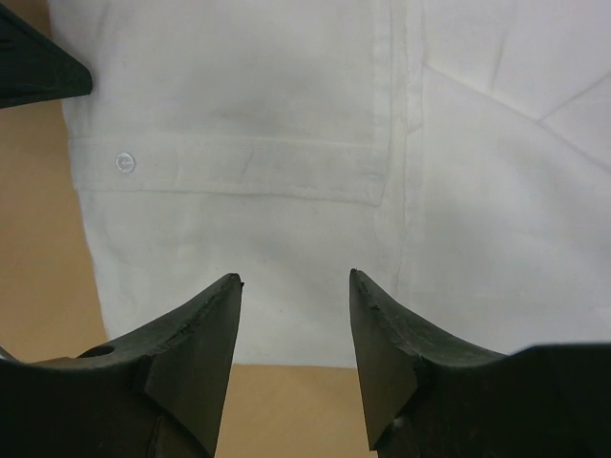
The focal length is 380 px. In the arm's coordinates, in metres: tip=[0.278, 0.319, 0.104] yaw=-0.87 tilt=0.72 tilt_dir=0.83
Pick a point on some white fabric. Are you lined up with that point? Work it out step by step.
White fabric: at (418, 143)
Going straight down, the gripper lands at: (316, 250)
Offset right in the picture ≈ 0.054 m
Offset up in the picture ≈ 0.058 m
Picture right, in the arm's axes = (cos(yaw), sin(yaw)) = (cos(-0.87), sin(-0.87)) = (0.645, -0.764)
Picture up, in the arm's axes = (-sin(yaw), cos(yaw)) = (0.764, 0.645)
Move = offset right * picture right + offset up * picture up = 0.054 * (0.645, -0.764) + 0.058 * (0.764, 0.645) = (0.079, -0.004) m
Goal = tip + move = (0.278, 0.319) + (0.079, -0.004) = (0.357, 0.315) m
Length of the move = sqrt(0.079^2 + (-0.004)^2) = 0.079 m
Lined up (within 0.02 m)? 0.079 >= 0.02, so no
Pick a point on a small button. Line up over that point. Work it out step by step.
Small button: at (126, 164)
Going straight down, the gripper lands at: (316, 250)
Offset right in the picture ≈ -0.113 m
Offset up in the picture ≈ 0.051 m
Picture right, in the arm's axes = (cos(yaw), sin(yaw)) = (cos(-0.87), sin(-0.87)) = (0.645, -0.764)
Picture up, in the arm's axes = (-sin(yaw), cos(yaw)) = (0.764, 0.645)
Move = offset right * picture right + offset up * picture up = -0.113 * (0.645, -0.764) + 0.051 * (0.764, 0.645) = (-0.034, 0.119) m
Goal = tip + move = (0.278, 0.319) + (-0.034, 0.119) = (0.244, 0.438) m
Length of the move = sqrt((-0.034)^2 + 0.119^2) = 0.124 m
Lined up before moving (within 0.02 m)? 0.124 >= 0.02, so no
